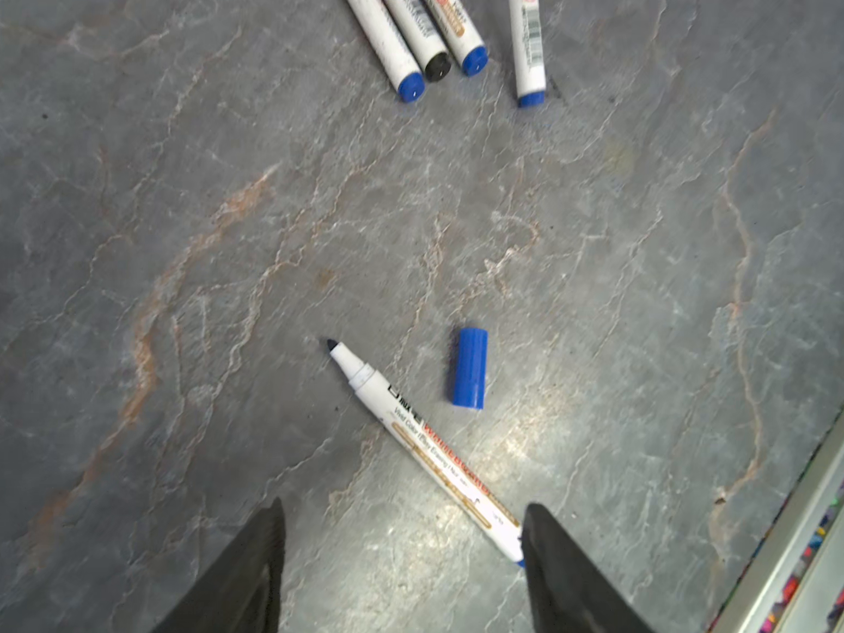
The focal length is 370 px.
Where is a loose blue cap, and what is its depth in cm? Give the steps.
Position in the image: (470, 368)
Opposite edges: (466, 407), (474, 328)
Size in pixels = √((474 - 466)² + (407 - 328)²) = 79 px
Real size ≈ 3.4 cm
Distance = focal length × real size / size in pixels = 370 × 3.4 / 79 = 15.9 cm
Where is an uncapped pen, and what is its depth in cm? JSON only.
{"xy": [421, 447], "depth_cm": 15.5}
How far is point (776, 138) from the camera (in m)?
0.236
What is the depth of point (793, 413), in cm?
20.9
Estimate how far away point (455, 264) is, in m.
0.184
